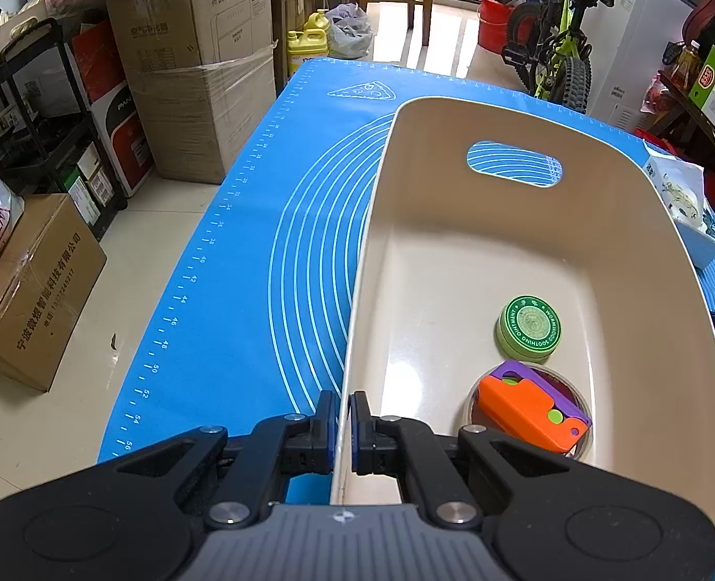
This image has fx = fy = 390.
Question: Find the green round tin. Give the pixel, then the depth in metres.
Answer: 529,327, 0.256 m

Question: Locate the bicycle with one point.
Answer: 556,47

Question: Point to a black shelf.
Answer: 39,125

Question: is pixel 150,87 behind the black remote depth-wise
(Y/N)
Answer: black remote not visible

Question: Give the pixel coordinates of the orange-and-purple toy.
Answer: 533,409

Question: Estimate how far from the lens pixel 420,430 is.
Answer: 0.095 m

